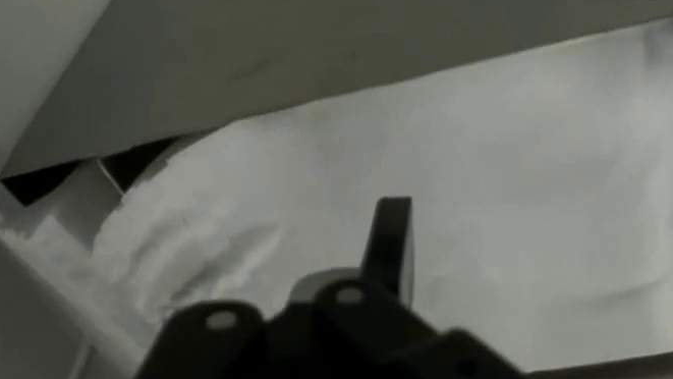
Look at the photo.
How far away from the viewer does the point at (441, 0) sit? 173 mm
Estimate depth: the point at (176, 246). 198 mm
Tell me how far into the scene the napkins at (555, 139) sits, measured from the camera. 176 mm
What depth does the camera see the point at (465, 271) at? 215 mm
Distance of the point at (73, 269) from the lens? 195 mm
distance from camera to the point at (378, 334)? 109 mm
Between the point at (73, 269) and the napkins at (555, 139), what's the distance? 121 mm
